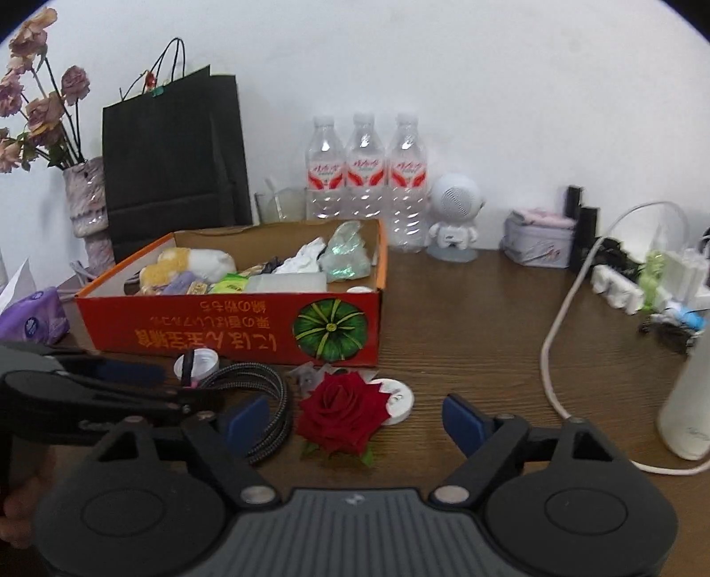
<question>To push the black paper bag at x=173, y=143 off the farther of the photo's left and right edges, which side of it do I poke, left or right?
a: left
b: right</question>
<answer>a</answer>
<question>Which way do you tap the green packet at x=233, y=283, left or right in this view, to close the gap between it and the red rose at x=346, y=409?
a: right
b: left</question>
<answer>a</answer>
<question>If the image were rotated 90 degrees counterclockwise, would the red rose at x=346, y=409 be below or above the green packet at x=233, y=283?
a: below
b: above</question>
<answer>b</answer>
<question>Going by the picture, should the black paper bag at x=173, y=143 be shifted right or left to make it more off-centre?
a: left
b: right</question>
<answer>a</answer>
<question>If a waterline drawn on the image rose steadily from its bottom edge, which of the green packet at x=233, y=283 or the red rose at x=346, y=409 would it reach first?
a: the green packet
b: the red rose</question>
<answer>b</answer>
